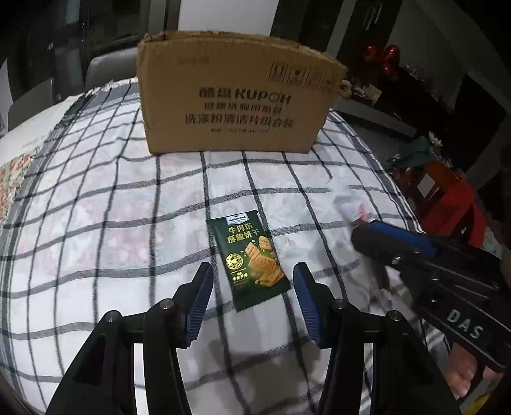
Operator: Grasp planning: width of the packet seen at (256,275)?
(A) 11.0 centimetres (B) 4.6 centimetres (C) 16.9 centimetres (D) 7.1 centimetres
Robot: B
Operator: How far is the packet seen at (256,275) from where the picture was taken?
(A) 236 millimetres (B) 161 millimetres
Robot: B
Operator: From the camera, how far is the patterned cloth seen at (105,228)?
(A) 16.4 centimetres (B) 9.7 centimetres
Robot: A
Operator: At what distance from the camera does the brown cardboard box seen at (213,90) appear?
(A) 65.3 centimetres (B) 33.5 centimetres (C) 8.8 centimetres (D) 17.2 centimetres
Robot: D
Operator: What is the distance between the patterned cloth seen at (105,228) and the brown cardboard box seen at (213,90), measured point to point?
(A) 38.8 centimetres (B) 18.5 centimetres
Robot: B
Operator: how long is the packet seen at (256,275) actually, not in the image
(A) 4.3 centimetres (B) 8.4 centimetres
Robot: B
